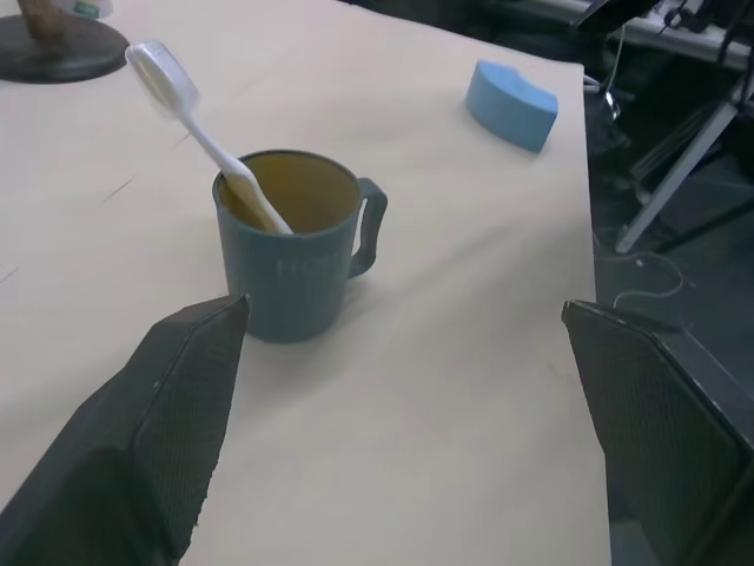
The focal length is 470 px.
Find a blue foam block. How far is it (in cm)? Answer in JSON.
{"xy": [514, 109], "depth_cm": 49.5}
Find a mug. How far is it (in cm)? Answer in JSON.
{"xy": [295, 274], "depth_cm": 24.3}
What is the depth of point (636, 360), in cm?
7.5
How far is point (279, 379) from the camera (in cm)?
26.5
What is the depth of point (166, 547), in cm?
6.6
